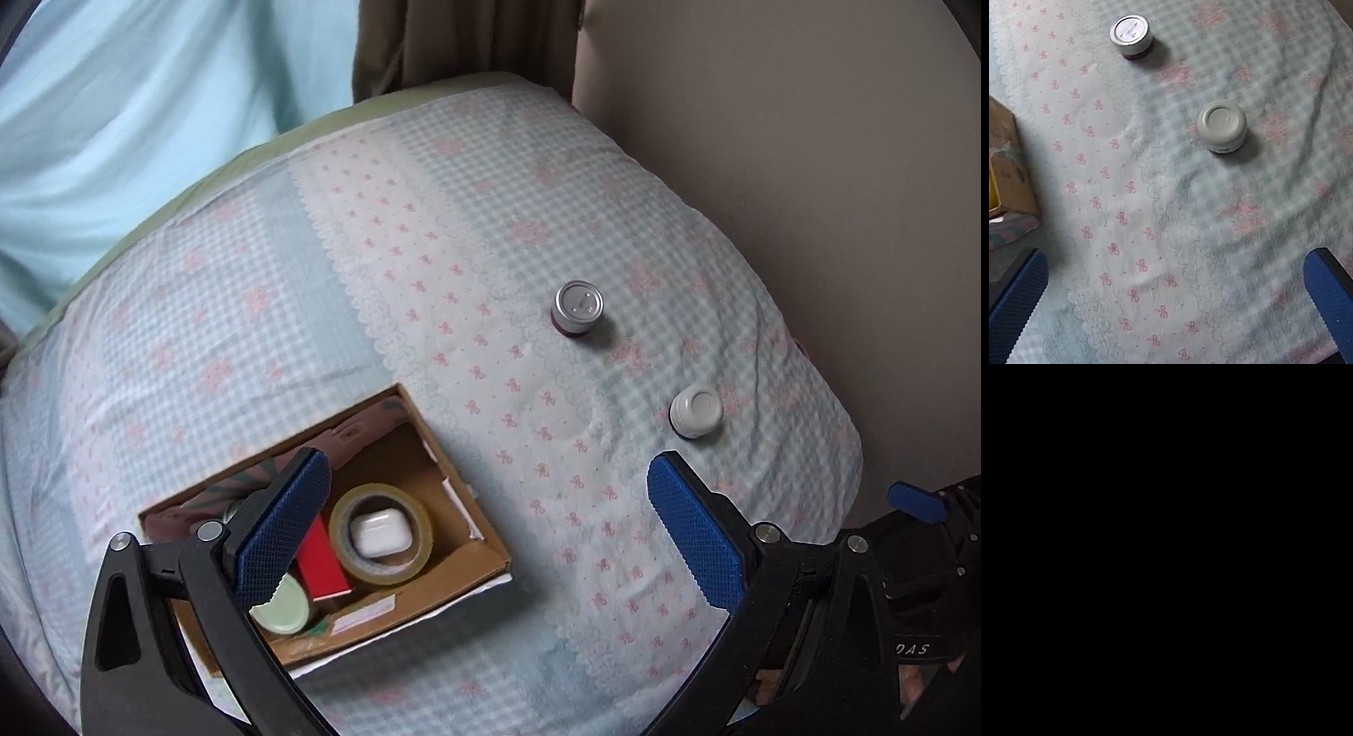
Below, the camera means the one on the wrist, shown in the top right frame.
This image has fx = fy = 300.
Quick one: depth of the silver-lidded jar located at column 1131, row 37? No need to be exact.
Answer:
Around 14 inches.
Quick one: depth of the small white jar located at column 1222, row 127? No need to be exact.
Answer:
Around 13 inches.
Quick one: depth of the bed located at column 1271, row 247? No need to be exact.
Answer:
Around 13 inches.
